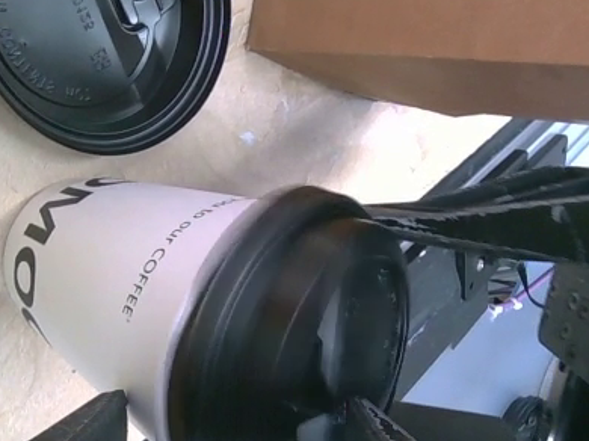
Relative to the jaws, the side-to-side position of the black lid at column 100, row 35 is 48 millimeters to the left.
Measured along the approach axis, the fingertips are short of the black lid at column 100, row 35 by 123 millimeters.
